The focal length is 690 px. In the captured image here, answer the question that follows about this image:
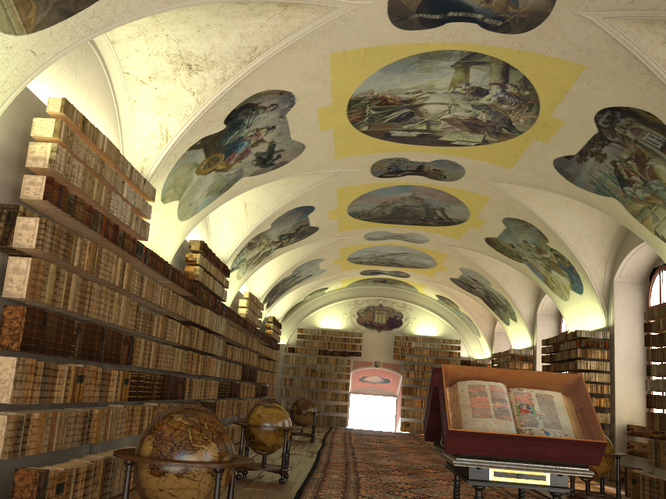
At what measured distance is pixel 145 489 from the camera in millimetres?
6000

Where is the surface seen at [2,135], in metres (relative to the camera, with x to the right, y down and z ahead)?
(-3.82, -1.32, 7.92)

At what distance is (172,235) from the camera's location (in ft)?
47.9

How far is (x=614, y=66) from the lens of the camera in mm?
11196

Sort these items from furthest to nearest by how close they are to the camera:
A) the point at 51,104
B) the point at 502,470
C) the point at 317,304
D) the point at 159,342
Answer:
the point at 317,304
the point at 159,342
the point at 51,104
the point at 502,470

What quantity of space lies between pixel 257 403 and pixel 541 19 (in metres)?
8.11

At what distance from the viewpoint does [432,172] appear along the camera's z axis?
18236mm

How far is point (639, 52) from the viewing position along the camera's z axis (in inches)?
417

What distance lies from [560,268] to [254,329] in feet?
35.9

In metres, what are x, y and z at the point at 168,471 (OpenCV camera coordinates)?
(-1.40, 1.89, 5.88)

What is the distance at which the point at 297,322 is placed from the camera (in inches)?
1456

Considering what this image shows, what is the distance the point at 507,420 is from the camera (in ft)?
18.8

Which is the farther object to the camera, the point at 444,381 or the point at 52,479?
the point at 52,479

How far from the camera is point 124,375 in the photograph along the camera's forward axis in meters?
10.9

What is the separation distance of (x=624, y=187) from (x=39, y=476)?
1229 cm

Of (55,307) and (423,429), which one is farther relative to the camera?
(423,429)

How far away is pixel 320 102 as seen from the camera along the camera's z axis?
528 inches

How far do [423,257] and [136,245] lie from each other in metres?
18.9

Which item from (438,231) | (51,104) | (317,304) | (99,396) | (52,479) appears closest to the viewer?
(52,479)

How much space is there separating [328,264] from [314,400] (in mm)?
9628

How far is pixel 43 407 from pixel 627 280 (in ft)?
50.9

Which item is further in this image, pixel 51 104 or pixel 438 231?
pixel 438 231

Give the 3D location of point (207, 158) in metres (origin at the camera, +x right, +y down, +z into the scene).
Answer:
(-2.44, -1.76, 13.35)
